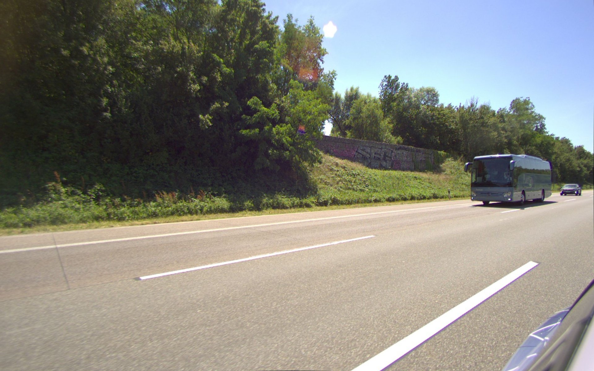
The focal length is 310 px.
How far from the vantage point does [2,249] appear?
22.4ft

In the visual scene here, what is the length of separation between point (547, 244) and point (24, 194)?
17.3m

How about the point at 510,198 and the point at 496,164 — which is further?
the point at 496,164

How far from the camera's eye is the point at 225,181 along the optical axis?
18572mm

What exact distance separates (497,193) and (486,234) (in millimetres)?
14084

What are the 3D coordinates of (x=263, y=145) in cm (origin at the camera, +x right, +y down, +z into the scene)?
(-187, -222, 1948)

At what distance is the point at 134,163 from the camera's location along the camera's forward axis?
15.9 metres

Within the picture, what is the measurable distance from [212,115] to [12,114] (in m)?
9.05

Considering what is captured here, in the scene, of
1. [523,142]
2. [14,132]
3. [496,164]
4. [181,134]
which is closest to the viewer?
[14,132]

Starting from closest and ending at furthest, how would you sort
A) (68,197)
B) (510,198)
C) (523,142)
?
1. (68,197)
2. (510,198)
3. (523,142)

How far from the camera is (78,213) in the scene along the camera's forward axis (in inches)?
467

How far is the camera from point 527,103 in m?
73.4

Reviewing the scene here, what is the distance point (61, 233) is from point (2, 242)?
141cm

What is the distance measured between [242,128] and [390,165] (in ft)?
69.4

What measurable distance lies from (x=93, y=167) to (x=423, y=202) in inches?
832

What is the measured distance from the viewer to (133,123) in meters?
15.3

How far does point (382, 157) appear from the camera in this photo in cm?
3583

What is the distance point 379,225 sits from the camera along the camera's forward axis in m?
10.4

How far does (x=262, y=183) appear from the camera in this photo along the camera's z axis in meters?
20.4

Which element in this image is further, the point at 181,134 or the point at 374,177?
the point at 374,177

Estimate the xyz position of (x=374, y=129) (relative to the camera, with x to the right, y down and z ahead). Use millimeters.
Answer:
(10145, -6305, 38341)

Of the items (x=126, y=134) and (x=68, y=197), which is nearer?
(x=68, y=197)

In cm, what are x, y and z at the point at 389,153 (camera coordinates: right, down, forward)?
(1169, -326, 3703)
